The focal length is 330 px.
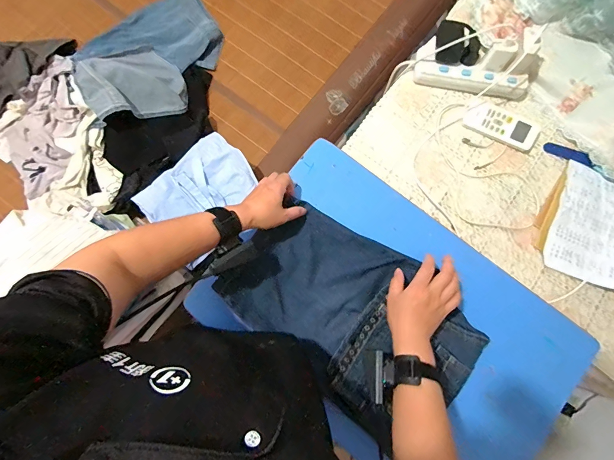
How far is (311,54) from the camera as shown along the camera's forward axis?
1.027m

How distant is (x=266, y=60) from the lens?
102.7cm

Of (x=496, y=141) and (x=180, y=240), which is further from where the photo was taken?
(x=496, y=141)

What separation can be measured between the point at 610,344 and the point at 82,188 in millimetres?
1266

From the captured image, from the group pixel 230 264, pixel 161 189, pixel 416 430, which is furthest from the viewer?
pixel 161 189

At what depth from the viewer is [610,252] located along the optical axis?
0.606m

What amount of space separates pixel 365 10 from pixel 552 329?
1017 millimetres

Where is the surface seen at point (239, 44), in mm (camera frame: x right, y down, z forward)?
(-216, -597, 1029)

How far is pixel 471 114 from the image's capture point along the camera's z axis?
638 millimetres

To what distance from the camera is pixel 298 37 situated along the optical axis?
1032mm

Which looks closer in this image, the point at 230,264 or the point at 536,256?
the point at 230,264

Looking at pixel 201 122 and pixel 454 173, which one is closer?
pixel 454 173

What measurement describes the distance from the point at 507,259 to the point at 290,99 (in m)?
0.734

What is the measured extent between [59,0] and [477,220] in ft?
5.039

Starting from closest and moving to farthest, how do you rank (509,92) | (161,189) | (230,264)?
(230,264) → (509,92) → (161,189)

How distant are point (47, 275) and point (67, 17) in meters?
1.321

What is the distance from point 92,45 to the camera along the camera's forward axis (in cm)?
99.0

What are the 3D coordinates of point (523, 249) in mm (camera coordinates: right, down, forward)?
(395, 35, 620)

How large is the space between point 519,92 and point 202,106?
2.684ft

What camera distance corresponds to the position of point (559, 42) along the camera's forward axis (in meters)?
0.638

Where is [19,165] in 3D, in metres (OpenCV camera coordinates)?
(-0.857, -0.193, 0.950)

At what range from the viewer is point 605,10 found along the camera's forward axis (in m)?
0.561

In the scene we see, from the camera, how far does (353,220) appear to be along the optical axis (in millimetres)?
604
